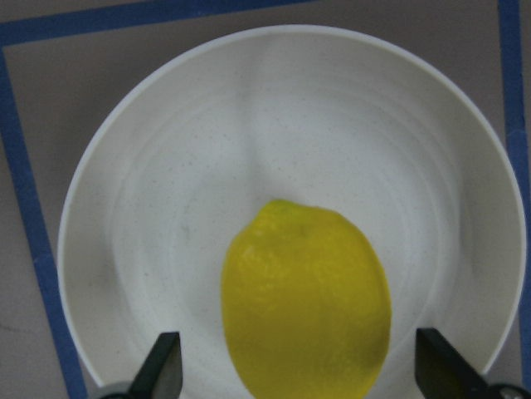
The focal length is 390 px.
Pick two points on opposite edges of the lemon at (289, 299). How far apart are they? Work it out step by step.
True size ≈ 6.2 cm
Edges: (221, 299), (389, 299)
Size in the image = 389 - 221 = 168 px
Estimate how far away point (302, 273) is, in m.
0.129
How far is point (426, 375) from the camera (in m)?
0.135
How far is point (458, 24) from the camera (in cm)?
17.5
